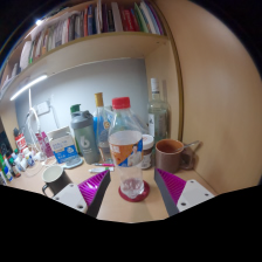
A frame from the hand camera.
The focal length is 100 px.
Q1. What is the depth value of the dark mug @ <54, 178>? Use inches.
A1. 7.7 inches

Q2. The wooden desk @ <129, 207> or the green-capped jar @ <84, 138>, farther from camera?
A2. the green-capped jar

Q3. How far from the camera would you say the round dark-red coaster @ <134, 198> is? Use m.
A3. 0.241 metres

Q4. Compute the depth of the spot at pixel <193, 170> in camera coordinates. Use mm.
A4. 308 millimetres

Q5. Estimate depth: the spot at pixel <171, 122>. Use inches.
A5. 15.3 inches

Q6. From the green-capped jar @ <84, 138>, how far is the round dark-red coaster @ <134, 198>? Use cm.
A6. 27.0 centimetres

